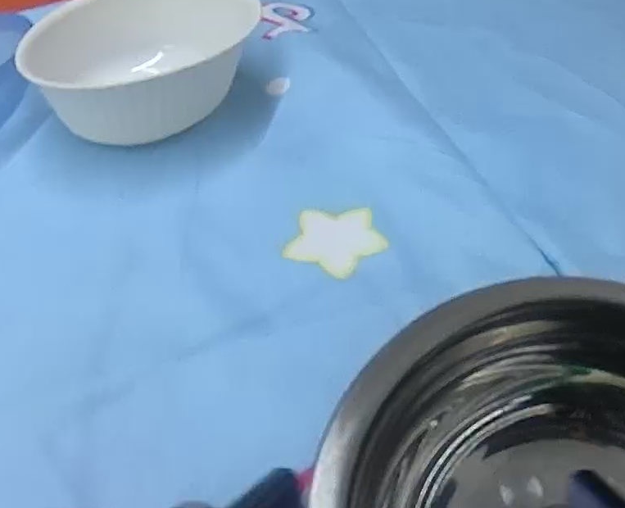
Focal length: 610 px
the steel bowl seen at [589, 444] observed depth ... 14.8 cm
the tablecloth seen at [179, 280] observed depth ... 21.3 cm
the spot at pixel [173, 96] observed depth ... 23.7 cm
